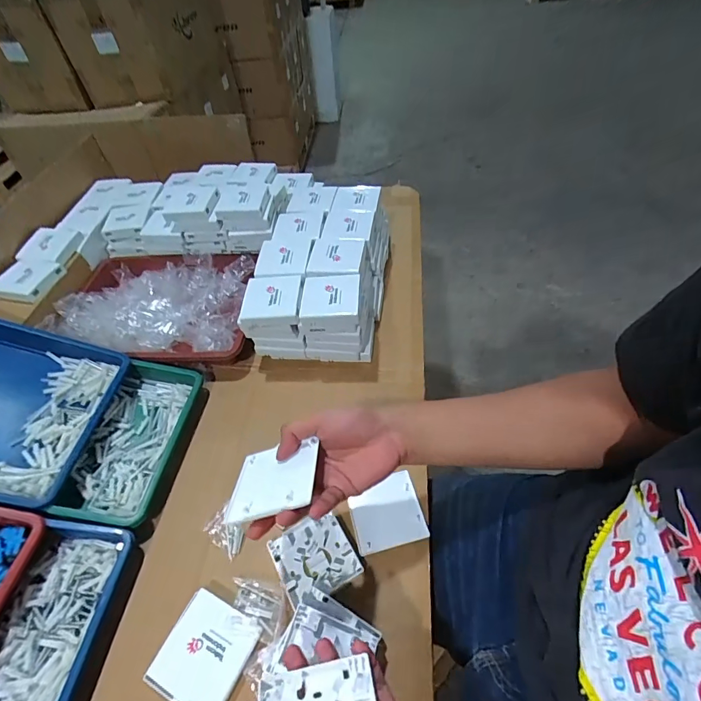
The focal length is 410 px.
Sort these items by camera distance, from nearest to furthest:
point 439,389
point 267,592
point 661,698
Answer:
point 661,698 → point 267,592 → point 439,389

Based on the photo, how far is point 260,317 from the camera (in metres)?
0.592

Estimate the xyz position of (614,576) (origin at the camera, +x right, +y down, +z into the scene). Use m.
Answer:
(0.189, 0.161, 0.296)

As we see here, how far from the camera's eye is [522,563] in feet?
1.285

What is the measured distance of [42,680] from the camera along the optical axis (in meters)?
0.418

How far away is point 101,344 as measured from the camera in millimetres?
662

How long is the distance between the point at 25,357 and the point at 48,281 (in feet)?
0.557

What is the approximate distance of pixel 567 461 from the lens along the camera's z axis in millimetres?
403

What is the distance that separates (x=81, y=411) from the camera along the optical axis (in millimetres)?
589

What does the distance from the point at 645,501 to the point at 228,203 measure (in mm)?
742

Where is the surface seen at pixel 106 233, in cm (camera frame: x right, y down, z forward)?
(-49.5, -23.7, 81.7)

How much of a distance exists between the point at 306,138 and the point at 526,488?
7.922 ft

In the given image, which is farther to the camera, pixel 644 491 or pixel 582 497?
pixel 582 497

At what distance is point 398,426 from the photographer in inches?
16.20

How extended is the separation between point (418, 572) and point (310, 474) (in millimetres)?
196

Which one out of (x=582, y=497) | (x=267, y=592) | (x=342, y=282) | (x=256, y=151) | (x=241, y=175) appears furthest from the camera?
(x=256, y=151)

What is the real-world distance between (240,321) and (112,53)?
1.325 metres

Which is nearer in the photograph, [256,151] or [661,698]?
[661,698]

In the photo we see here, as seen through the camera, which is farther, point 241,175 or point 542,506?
point 241,175

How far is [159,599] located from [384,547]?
0.922 feet

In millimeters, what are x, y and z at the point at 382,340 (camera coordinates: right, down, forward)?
(54, -18, 696)

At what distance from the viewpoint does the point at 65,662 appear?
0.425m

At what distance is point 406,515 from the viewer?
0.505m
